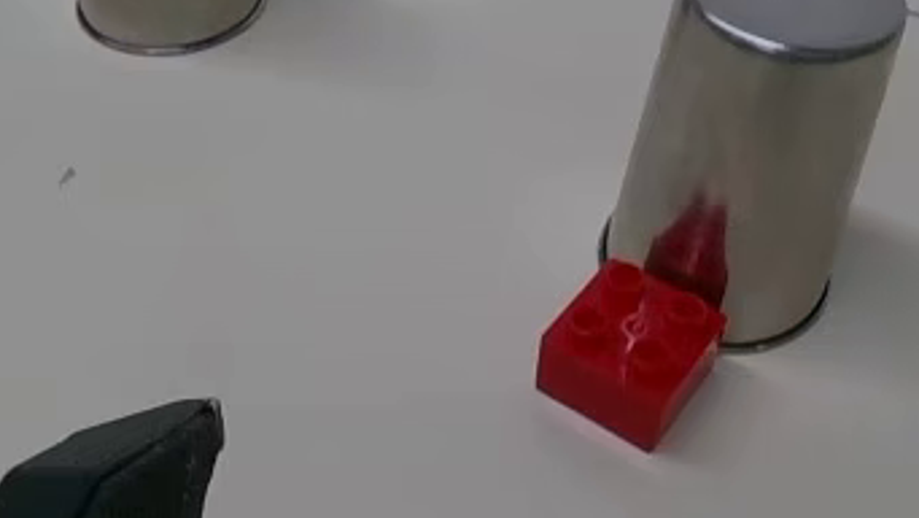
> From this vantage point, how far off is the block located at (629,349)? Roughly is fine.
Estimated at 213 mm.
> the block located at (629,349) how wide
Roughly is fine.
It's about 30 mm across.
